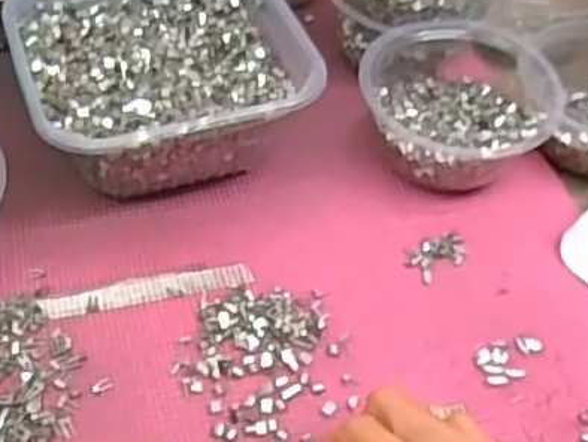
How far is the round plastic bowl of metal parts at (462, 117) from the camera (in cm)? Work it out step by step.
Edge pixels: (362, 98), (564, 98)
Actual size ≈ 12.9 cm
Size in pixels = 564 − 362 = 202 px
Focal length ≈ 840 px
Depth = focal length × actual size / size in pixels = 840 × 12.9 / 202 = 53.6 cm
